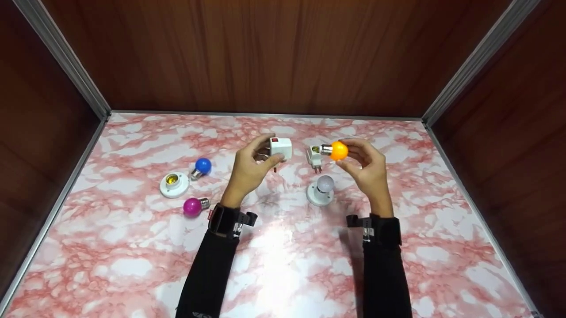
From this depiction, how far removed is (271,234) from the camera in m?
0.58

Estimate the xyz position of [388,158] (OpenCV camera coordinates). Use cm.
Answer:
(35.8, -0.7, 75.9)

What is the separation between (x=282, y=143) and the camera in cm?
48.9

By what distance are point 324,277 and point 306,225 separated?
12.5 centimetres

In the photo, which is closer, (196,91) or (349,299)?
(349,299)

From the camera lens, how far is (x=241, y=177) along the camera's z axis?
1.501 ft

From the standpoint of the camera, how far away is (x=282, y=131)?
30.87 inches

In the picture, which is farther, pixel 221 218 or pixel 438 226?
pixel 438 226

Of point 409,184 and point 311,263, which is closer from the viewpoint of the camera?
point 311,263

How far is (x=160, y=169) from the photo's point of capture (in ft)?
2.18

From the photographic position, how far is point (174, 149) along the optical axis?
710 millimetres

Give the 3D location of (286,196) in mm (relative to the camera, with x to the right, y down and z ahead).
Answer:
(23, 98, 647)

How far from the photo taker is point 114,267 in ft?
1.67

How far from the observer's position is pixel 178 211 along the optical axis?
23.51 inches

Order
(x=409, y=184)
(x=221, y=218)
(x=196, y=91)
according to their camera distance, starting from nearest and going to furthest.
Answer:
(x=221, y=218) → (x=409, y=184) → (x=196, y=91)

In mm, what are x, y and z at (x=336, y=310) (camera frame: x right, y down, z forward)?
(123, 318, 495)

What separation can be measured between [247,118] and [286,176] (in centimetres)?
27.0

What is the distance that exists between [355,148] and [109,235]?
609 millimetres

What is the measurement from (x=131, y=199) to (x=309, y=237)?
0.47 metres

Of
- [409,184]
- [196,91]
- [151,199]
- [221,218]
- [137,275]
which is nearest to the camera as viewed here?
[221,218]

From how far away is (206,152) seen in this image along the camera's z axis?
2.341ft

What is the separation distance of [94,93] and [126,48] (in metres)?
0.20

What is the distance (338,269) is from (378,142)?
46.1 cm
